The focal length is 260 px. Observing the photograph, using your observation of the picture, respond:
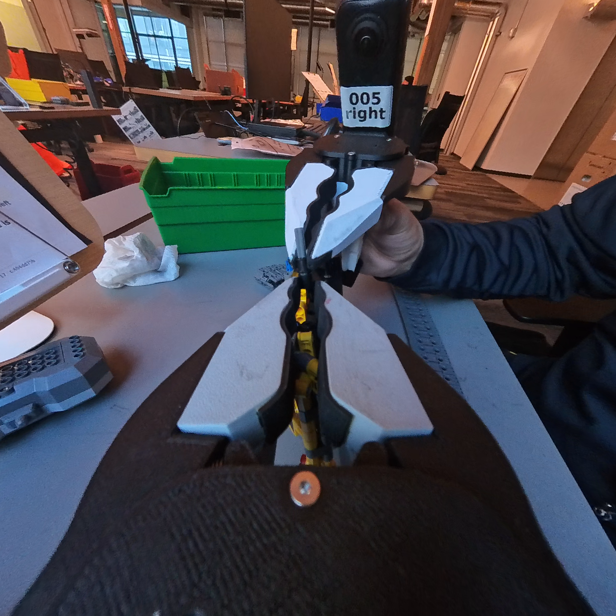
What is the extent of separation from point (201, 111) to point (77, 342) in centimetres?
97.4

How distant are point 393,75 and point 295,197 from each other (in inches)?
4.47

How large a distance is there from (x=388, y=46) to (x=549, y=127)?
6.032 m

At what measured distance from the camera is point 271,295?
11.6 cm

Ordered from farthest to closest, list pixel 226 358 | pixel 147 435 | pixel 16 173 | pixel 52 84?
1. pixel 52 84
2. pixel 16 173
3. pixel 226 358
4. pixel 147 435

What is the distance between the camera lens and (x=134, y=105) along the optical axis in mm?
2593

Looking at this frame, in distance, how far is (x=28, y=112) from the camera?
4.138 feet

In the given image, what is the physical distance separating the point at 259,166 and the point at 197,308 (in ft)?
1.239

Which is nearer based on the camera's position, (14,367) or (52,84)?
(14,367)

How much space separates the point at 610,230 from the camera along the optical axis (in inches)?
10.77

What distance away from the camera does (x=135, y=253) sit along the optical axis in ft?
1.091

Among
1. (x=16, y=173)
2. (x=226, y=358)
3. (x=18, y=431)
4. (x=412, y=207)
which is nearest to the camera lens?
(x=226, y=358)

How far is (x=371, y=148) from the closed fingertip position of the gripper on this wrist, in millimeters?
122

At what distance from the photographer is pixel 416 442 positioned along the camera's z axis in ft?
0.202

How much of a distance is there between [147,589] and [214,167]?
60.1cm

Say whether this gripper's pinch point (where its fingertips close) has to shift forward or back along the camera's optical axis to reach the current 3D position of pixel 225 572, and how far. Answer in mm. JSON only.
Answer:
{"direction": "back", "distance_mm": 112}

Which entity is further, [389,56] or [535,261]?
[535,261]

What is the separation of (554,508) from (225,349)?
254 millimetres

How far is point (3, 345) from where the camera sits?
0.794 feet

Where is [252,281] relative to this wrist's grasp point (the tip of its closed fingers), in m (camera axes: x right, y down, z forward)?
(-0.079, -0.023, 0.217)

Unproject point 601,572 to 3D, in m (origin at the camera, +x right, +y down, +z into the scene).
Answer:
(0.178, 0.160, 0.157)

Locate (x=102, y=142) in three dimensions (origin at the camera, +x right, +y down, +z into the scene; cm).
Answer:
(-327.3, -263.0, 411.0)

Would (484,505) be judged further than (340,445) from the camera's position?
No

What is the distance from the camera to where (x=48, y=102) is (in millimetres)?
1627

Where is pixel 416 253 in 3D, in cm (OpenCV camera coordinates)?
(11.9, -6.0, 28.3)

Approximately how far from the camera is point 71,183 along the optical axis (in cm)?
243.2

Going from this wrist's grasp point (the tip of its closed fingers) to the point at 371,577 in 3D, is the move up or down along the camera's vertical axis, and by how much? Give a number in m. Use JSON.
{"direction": "down", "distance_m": 0.057}
